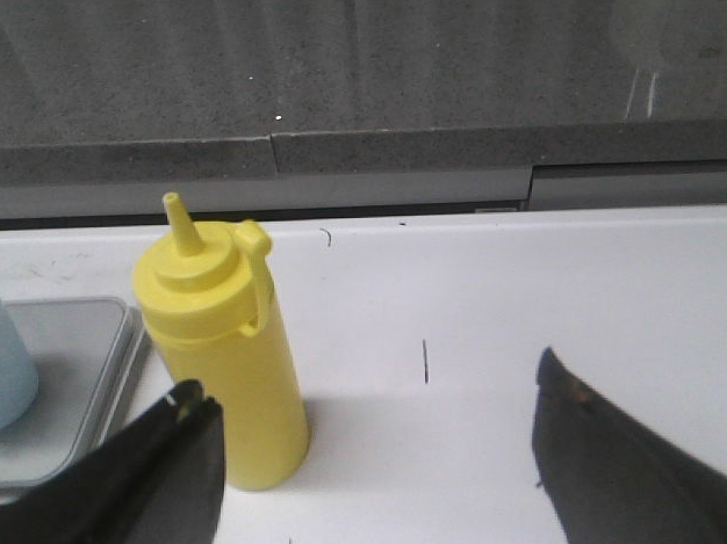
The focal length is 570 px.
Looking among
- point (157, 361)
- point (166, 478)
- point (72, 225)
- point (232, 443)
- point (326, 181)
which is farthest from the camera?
point (72, 225)

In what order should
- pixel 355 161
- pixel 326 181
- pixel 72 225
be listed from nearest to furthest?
pixel 355 161 → pixel 326 181 → pixel 72 225

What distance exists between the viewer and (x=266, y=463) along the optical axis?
33.3 centimetres

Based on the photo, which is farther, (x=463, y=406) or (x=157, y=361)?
(x=157, y=361)

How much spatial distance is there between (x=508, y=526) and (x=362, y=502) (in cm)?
8.4

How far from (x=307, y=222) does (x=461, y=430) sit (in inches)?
9.79

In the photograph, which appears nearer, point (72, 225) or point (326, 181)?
point (326, 181)

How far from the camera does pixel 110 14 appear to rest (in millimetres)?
709

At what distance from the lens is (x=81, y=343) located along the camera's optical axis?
0.400 m

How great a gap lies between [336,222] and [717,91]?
0.337 meters

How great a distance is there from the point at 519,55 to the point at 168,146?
335mm

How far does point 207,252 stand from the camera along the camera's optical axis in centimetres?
25.3

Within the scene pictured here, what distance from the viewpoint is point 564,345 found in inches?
16.38

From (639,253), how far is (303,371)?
29.3cm

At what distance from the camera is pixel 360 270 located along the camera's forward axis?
1.592 ft

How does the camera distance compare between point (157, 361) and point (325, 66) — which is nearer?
point (157, 361)

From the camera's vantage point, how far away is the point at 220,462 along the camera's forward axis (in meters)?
0.117

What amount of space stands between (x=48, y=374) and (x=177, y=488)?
13.39 inches

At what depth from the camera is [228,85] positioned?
544 millimetres

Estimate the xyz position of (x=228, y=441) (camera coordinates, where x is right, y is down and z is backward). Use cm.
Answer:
(-7.3, 9.1, -31.0)

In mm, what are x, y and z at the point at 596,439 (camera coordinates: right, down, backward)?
(35, 25, -88)

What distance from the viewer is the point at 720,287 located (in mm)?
446

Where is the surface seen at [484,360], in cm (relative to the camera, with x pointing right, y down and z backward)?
(8.7, 6.3, -41.1)
